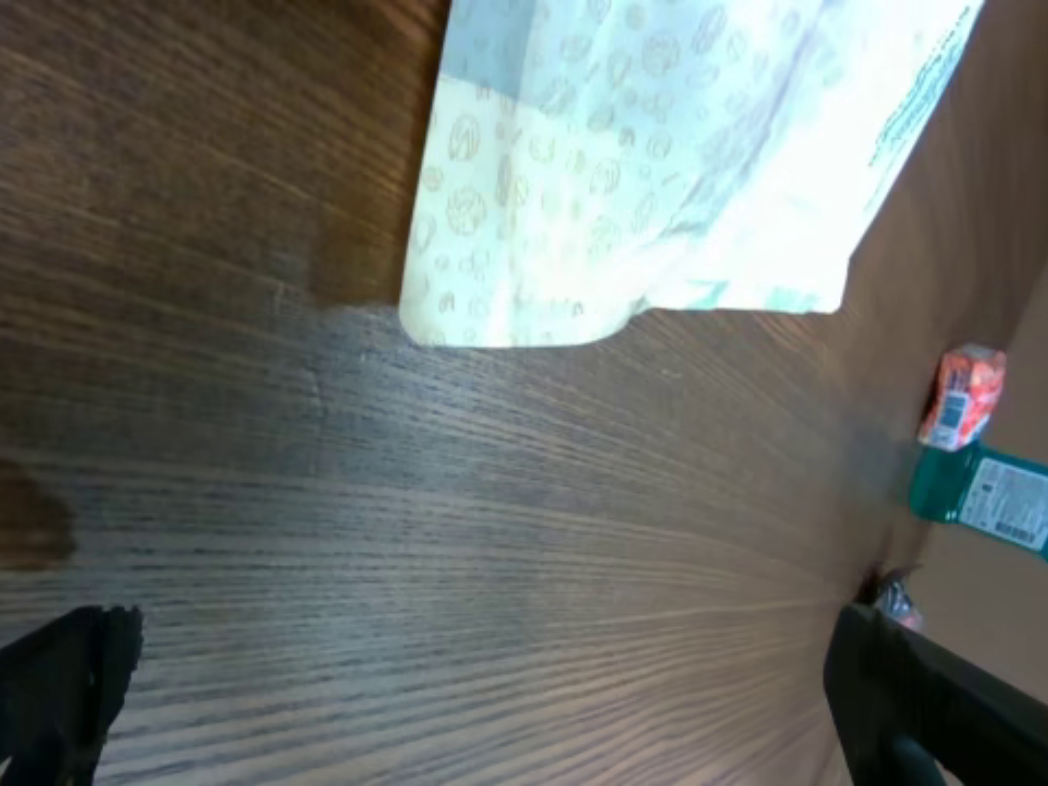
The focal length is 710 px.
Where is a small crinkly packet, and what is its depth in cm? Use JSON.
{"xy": [970, 363], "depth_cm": 48.8}
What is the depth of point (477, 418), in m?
0.164
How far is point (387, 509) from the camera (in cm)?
15.3
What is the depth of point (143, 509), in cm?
11.3
